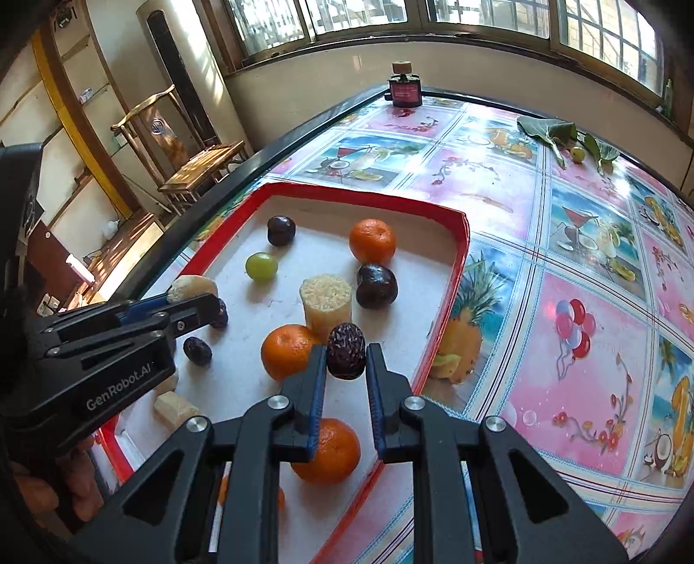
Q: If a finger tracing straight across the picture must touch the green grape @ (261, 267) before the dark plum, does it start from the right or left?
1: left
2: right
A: 1
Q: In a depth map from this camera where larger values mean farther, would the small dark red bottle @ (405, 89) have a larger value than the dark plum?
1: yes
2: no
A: 1
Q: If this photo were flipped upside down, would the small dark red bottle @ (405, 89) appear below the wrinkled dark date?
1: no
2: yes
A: 2
